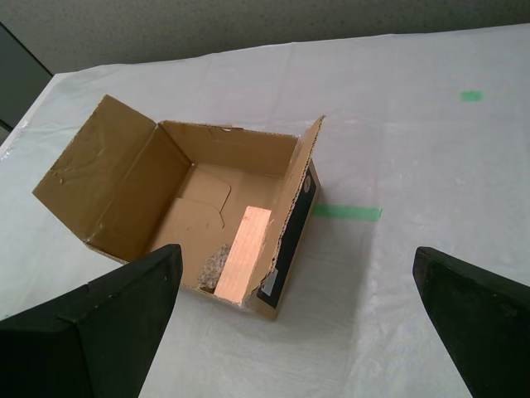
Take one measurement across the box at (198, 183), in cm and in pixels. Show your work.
Actual size ≈ 30.1 cm
Opposite edges: (72, 139), (304, 221)
Size in the image = sqrt((304 - 72)^2 + (221 - 139)^2) = 246 px
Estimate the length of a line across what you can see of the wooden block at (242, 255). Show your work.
Actual size ≈ 11.9 cm
Opposite edges: (227, 300), (259, 208)
Size in the image = sqrt((259 - 227)^2 + (300 - 208)^2) = 97 px
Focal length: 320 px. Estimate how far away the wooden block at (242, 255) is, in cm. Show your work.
Depth = focal length * actual size / size in the image = 320 * 11.9 / 97 = 39.3 cm
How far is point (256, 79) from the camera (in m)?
0.620
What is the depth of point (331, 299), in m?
0.383
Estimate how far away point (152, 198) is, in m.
0.487
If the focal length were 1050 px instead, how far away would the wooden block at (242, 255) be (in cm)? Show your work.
Depth = focal length * actual size / size in the image = 1050 * 11.9 / 97 = 128.8 cm
